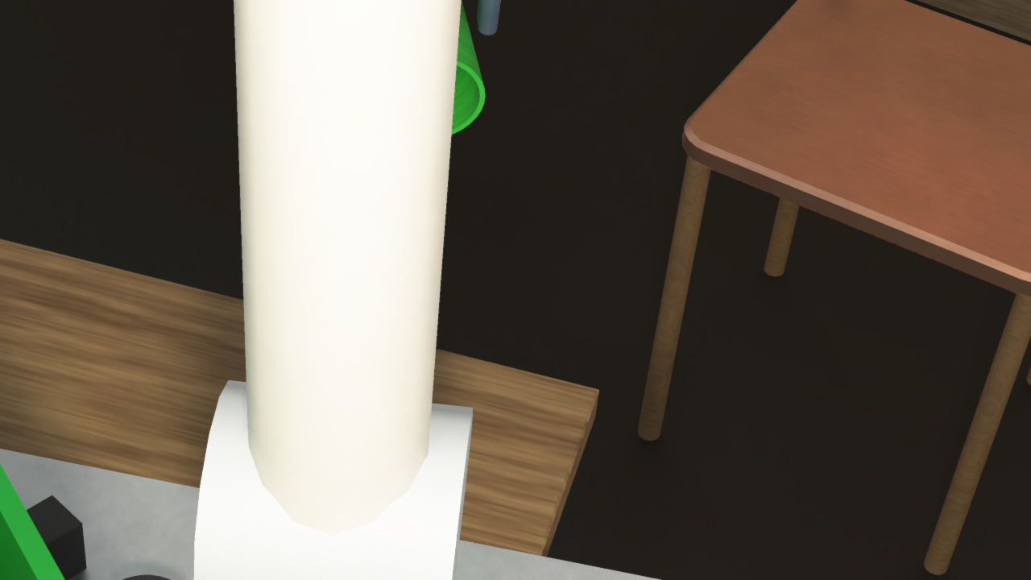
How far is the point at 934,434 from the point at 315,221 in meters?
1.786

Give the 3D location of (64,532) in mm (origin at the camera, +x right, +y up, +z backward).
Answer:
(-248, -133, -1044)

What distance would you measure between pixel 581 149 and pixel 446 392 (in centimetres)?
160.2

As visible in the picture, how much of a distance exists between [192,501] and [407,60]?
512mm

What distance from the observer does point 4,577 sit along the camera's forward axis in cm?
92.5

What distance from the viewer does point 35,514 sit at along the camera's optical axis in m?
1.051

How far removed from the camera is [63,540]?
1.046 m

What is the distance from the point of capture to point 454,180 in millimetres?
2701

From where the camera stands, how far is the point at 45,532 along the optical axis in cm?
104.2

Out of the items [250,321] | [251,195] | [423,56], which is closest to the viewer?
[423,56]

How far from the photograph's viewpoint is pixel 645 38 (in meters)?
3.017

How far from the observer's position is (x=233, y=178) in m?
2.661

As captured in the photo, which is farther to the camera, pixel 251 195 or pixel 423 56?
pixel 251 195

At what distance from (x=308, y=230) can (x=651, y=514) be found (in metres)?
1.566

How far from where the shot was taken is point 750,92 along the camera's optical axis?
83.42 inches

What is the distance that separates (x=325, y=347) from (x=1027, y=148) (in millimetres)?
1465

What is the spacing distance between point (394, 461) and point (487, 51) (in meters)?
2.154

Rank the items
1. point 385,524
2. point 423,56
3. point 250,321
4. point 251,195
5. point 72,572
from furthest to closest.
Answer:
point 72,572
point 385,524
point 250,321
point 251,195
point 423,56

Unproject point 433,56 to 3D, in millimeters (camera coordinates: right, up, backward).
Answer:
(-30, 84, -686)

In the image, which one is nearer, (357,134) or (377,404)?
(357,134)

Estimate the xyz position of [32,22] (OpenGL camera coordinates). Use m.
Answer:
(-0.739, 0.410, -2.906)

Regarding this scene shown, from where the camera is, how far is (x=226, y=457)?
86.9 cm

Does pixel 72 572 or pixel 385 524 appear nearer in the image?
pixel 385 524
